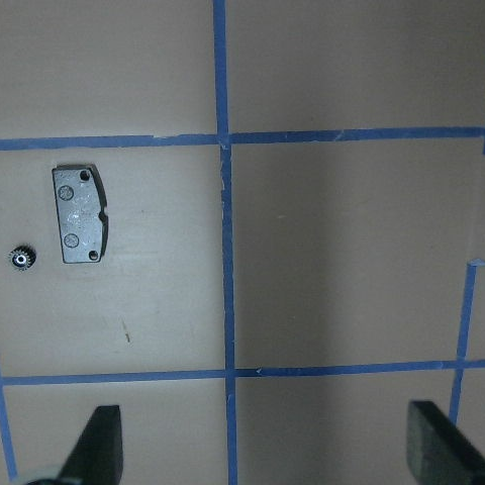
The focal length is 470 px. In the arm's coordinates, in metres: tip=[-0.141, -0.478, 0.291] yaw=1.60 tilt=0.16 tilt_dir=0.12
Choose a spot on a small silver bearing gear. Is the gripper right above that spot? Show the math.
Small silver bearing gear: pixel (23, 257)
Spot straight below the gripper: (233, 223)
Offset right in the image ≈ -0.198 m
Offset up in the image ≈ -0.026 m
Image right, in the arm's axes = (cos(yaw), sin(yaw)) = (cos(1.60), sin(1.60)) = (-0.029, 1.000)
Image up, in the arm's axes = (-sin(yaw), cos(yaw)) = (-1.000, -0.029)
Move = offset right * image right + offset up * image up = -0.198 * (-0.029, 1.000) + (-0.026) * (-1.000, -0.029) = (0.032, -0.197) m
Goal = tip + move = (-0.141, -0.478) + (0.032, -0.197) = (-0.109, -0.675) m
Length of the move = sqrt(0.032^2 + (-0.197)^2) = 0.200 m
Lined up (within 0.02 m)? 0.200 >= 0.02, so no
